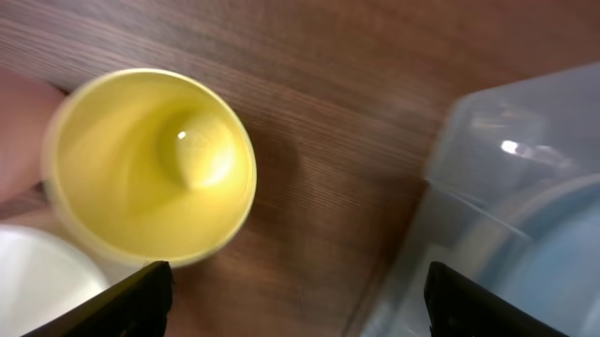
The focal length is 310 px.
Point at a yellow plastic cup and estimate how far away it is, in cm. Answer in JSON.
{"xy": [151, 163], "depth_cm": 18.1}
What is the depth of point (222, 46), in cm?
18.9
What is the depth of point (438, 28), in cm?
20.8
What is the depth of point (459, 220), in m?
0.236
